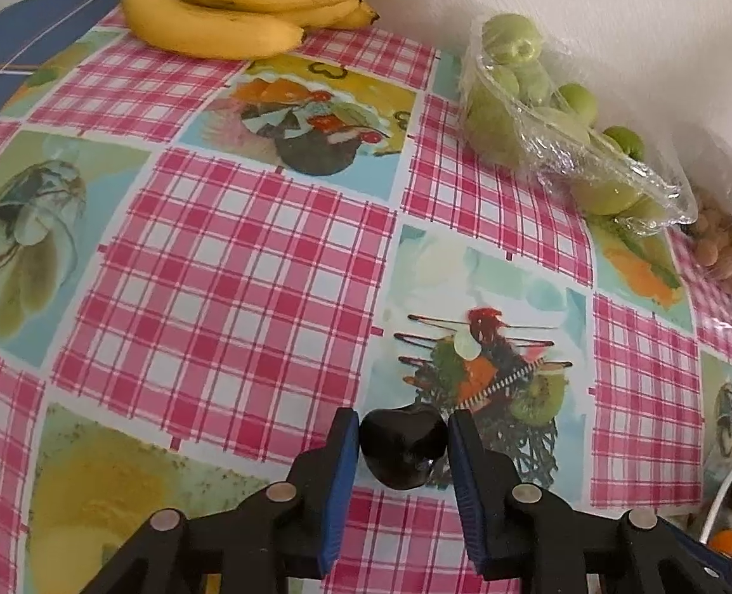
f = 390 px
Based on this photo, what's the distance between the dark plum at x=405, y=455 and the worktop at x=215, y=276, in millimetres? 102 mm
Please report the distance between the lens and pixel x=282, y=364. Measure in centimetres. 14.6 cm
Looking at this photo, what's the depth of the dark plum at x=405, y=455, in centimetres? 11.7 cm
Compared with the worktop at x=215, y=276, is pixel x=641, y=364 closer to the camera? No
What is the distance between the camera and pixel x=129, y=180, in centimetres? 16.0 cm
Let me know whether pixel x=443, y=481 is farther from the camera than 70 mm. Yes
